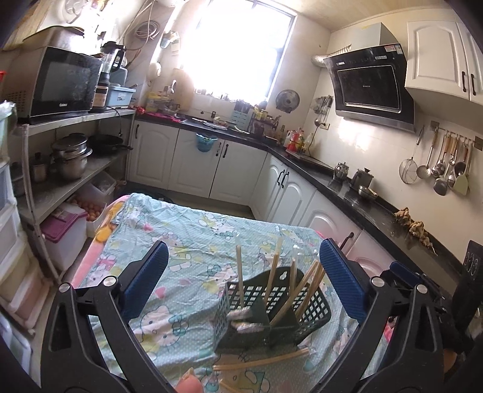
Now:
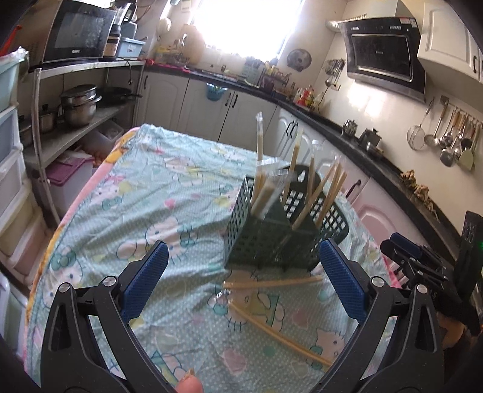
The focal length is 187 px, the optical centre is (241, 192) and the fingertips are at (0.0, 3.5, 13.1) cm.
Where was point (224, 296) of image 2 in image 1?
[214, 376]
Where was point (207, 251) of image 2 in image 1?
[197, 338]
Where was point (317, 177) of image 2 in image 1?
[299, 273]
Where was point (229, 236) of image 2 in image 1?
[218, 324]
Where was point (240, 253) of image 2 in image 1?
[228, 341]
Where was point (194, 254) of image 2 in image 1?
[186, 341]
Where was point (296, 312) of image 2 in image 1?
[281, 383]
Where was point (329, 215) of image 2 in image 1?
[313, 300]
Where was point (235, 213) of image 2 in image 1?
[223, 303]
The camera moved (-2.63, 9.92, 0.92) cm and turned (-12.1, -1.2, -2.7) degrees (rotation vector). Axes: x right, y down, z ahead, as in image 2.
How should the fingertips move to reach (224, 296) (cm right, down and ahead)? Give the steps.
In image 1: (214, 376)
Lens distortion: too large to triangulate
Depth: about 22.7 cm
Right of the camera: about -2.3 cm
Down from the camera: about 14.3 cm
Offset = (right, down, depth) - fingertips = (-2.3, 14.3, 22.7) - (0.0, 3.5, 13.1) = (-2.3, 10.8, 9.6) cm
Is that point where the fingertips would close? no
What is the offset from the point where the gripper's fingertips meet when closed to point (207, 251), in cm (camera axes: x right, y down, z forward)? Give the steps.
In image 1: (197, 338)
Lens distortion: too large to triangulate
Depth: about 28.3 cm
Right of the camera: about -5.4 cm
Down from the camera: about 9.3 cm
Offset = (right, down, depth) - fingertips = (-5.4, 9.3, 28.3) - (0.0, 3.5, 13.1) = (-5.4, 5.8, 15.2) cm
Is that point where the fingertips would close? no
